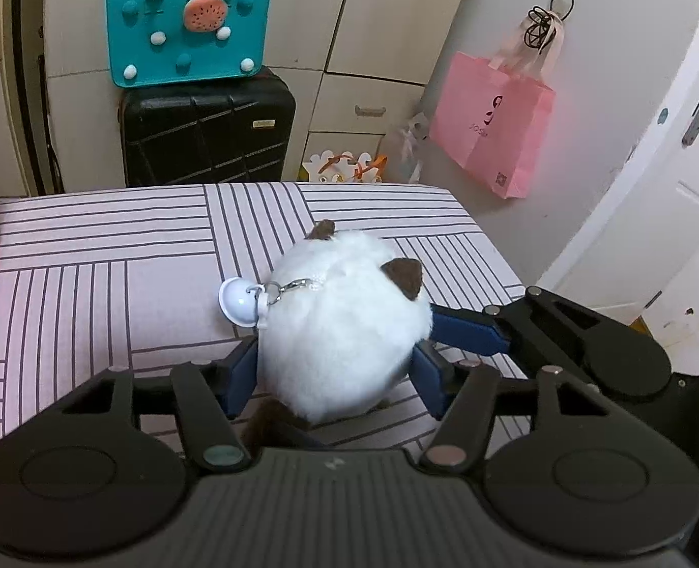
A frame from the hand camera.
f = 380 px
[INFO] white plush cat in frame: yes
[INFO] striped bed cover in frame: yes
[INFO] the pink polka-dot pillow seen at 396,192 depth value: not in the image
